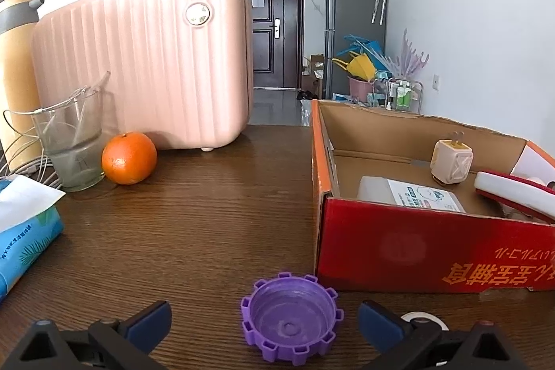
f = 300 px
Question: narrower than 100 millimeters, the purple cap at (x=291, y=329)? Yes or no?
Answer: yes

Question: How distant is the table at (x=187, y=219) from the purple cap at (x=291, y=329)?
Answer: 145 millimeters

